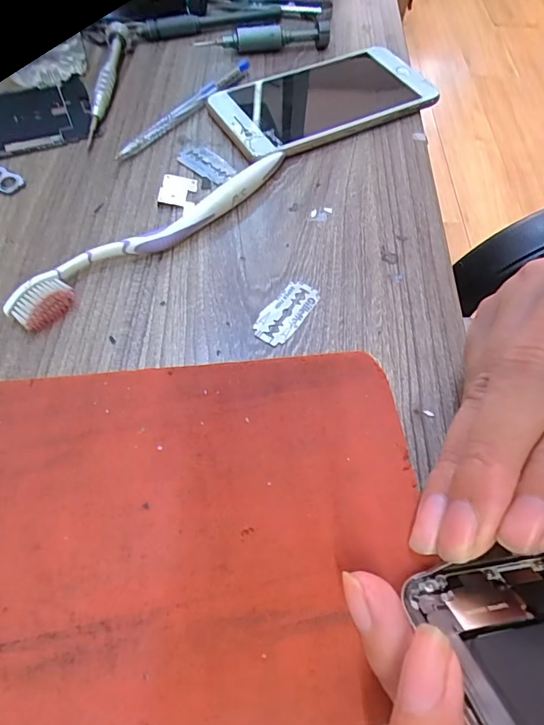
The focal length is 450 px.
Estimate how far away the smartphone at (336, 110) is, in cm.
32.3
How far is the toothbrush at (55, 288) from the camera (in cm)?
25.2
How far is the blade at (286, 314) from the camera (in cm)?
23.2
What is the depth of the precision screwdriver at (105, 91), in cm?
32.6
